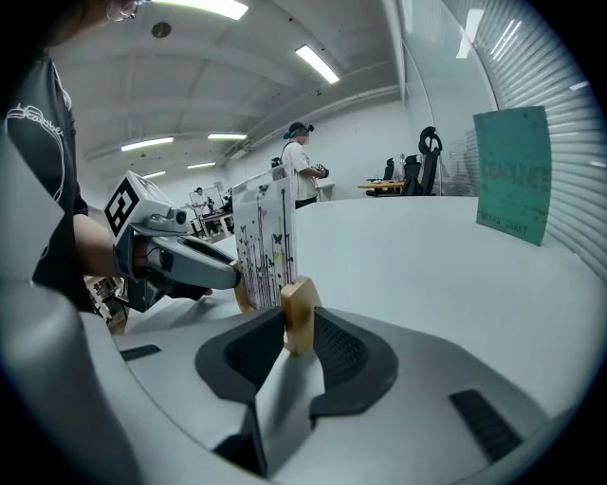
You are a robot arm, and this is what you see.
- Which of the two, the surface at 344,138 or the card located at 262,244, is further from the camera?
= surface at 344,138
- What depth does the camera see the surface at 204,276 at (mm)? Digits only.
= 122
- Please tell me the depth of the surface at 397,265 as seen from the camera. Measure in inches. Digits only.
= 7.3
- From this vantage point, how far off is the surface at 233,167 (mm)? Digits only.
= 6311
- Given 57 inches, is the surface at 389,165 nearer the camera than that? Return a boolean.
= False
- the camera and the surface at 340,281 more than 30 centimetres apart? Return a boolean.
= False
